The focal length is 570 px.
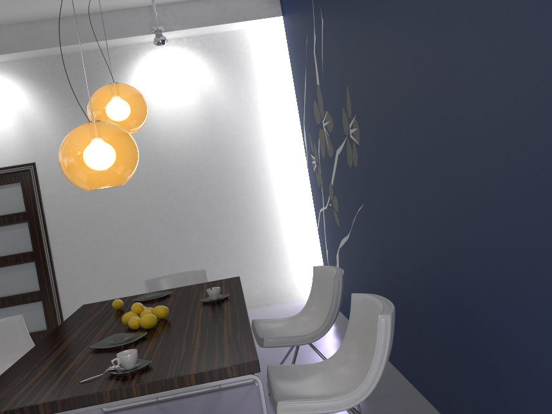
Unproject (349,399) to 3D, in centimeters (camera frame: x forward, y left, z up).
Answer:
(241, -31, -81)

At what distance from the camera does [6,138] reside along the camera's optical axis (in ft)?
20.7

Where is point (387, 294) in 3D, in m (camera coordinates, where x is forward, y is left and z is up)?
(3.87, -0.76, -0.59)

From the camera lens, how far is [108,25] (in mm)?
6074

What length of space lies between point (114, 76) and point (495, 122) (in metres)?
5.22

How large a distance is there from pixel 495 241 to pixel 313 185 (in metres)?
4.00

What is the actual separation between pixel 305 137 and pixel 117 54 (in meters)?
2.32

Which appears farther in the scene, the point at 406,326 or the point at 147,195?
the point at 147,195

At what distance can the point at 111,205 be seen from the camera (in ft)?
21.1

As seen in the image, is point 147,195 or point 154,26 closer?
point 154,26

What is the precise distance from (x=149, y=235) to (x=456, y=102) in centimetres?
478

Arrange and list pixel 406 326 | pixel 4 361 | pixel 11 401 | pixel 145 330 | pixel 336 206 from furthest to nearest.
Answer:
pixel 336 206
pixel 4 361
pixel 406 326
pixel 145 330
pixel 11 401

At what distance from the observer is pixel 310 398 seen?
2464mm

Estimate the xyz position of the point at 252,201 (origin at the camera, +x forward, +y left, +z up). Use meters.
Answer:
(6.58, 0.27, 0.06)

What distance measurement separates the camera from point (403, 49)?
2.78 metres

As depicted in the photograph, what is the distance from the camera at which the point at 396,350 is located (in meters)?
3.87

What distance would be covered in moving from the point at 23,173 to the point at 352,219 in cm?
390

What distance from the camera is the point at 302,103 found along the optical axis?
233 inches

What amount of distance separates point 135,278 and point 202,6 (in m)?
3.11

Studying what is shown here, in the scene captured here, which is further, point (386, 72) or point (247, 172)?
point (247, 172)

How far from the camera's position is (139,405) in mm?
4083

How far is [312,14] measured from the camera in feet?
15.4

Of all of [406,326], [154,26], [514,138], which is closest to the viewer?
[514,138]
